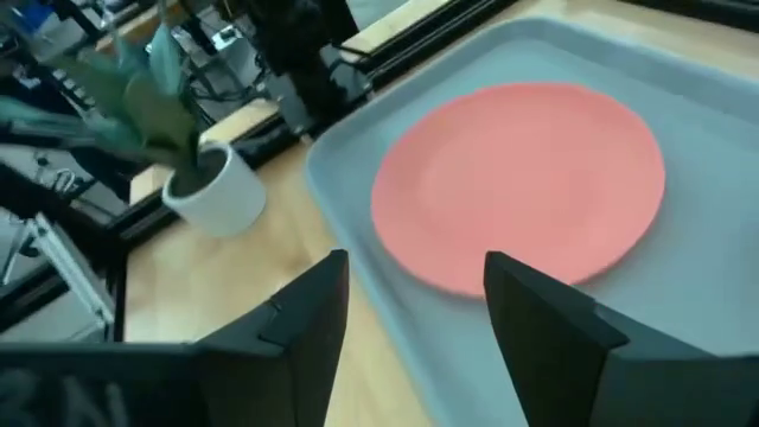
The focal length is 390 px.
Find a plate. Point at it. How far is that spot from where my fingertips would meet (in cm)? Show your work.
Where the fingertips would meet: pixel (415, 279), depth ≈ 10.9 cm
Plate: pixel (521, 178), depth ≈ 36.0 cm
Forward = object depth − fingertip depth = 36.0 − 10.9 = 25.1 cm
Right of the fingertips ≈ 12.4 cm
Down from the fingertips ≈ -5.2 cm
Straight-line distance = √(forward² + right² + down²) = √(25.1² + 12.4² + (-5.2)²) = 28.5 cm
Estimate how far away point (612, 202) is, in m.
0.306
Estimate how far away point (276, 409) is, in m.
0.053
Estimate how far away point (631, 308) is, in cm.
26.6
